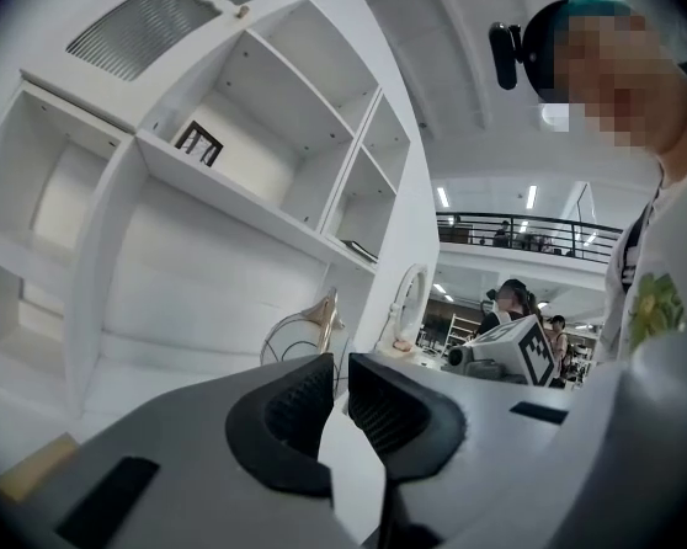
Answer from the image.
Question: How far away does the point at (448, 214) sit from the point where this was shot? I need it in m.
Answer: 4.466

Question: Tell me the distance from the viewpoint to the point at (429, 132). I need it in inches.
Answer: 153.1

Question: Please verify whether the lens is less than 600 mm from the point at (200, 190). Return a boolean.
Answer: True

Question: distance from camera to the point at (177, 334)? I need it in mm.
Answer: 423

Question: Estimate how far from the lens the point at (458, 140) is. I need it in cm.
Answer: 360.6

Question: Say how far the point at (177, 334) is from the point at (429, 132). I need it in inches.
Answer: 233.6

